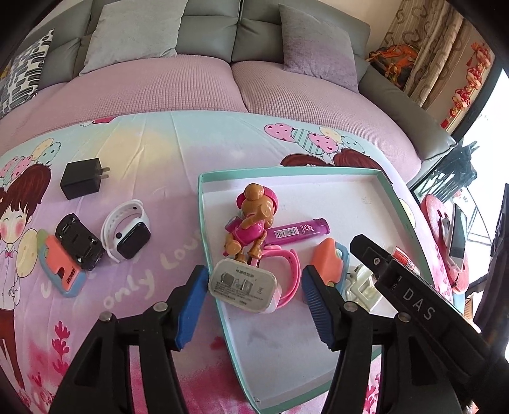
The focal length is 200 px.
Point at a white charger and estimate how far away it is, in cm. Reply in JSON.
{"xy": [242, 284], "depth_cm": 11.1}
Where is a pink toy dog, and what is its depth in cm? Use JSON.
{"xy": [251, 223], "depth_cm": 15.9}
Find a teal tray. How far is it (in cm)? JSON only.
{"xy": [318, 174], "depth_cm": 24.5}
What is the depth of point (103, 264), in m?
0.148
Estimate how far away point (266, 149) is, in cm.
27.6
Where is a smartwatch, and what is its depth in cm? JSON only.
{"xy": [126, 230], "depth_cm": 14.4}
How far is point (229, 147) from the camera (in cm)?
26.1
